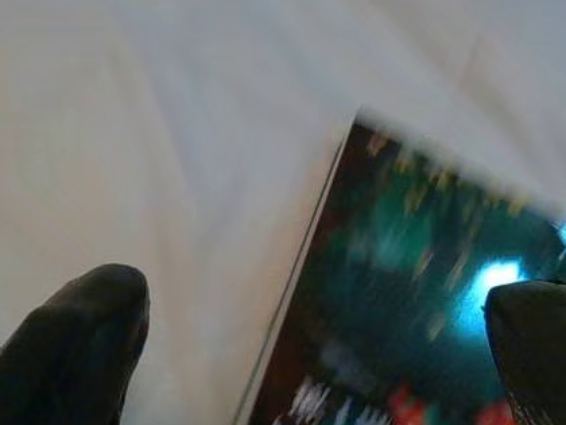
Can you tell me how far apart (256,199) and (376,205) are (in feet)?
0.145

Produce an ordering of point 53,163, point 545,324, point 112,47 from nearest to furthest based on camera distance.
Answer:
point 545,324 < point 53,163 < point 112,47

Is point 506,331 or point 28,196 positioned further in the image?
point 28,196

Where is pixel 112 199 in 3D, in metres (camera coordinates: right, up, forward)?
(-0.057, 0.004, 0.184)

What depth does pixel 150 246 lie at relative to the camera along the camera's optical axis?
0.179 meters

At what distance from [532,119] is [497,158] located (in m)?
0.038

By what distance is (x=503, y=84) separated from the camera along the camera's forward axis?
273 mm

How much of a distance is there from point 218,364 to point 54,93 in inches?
4.60

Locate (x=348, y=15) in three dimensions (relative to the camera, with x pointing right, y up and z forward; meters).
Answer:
(0.032, 0.095, 0.271)

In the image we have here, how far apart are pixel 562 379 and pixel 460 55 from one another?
9.19 inches

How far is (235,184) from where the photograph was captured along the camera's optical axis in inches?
7.90

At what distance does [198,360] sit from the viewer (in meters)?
0.163

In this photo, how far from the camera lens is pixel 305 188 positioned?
208 millimetres

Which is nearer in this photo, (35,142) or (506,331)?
(506,331)

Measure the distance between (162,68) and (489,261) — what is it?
0.148 meters

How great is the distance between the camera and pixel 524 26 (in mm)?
305

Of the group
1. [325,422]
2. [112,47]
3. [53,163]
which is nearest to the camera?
[325,422]

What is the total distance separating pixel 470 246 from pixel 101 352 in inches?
6.38

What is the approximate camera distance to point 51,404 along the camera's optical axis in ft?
0.200

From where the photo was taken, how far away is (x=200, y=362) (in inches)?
6.42

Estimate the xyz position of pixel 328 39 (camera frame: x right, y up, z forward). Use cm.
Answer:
(2.1, 7.9, 25.8)

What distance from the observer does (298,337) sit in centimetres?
16.8
